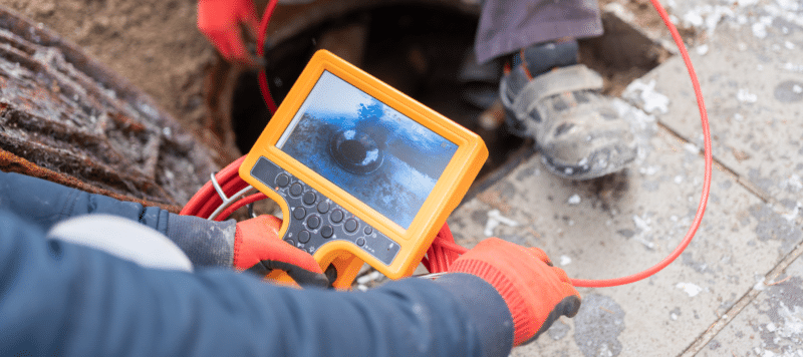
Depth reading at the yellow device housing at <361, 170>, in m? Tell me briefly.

Somewhere near 0.556 m.

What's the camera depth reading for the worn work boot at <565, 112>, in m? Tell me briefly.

0.695 m.

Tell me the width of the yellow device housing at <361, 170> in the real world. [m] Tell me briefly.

Just about 0.208 m.

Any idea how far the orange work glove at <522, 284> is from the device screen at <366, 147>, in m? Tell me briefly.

Straight line: 0.209 m.

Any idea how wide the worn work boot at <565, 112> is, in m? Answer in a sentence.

I'd estimate 0.117 m.

